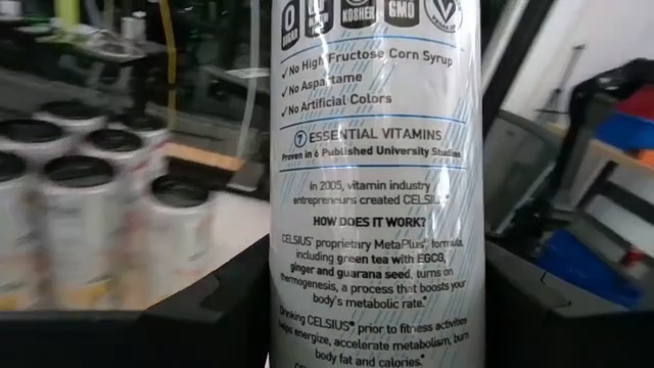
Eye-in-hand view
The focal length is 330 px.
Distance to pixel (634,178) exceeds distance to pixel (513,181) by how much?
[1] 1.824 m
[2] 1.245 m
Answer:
2
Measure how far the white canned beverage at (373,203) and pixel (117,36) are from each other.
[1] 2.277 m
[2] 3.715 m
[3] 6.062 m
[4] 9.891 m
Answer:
1
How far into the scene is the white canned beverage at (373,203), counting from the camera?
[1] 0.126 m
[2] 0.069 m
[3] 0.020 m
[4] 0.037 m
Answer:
2
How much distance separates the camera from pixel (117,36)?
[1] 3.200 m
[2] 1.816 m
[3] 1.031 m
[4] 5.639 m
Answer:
2
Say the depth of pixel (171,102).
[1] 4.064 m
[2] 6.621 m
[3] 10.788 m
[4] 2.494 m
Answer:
4
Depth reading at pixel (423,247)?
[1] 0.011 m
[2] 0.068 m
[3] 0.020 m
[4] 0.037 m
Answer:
2
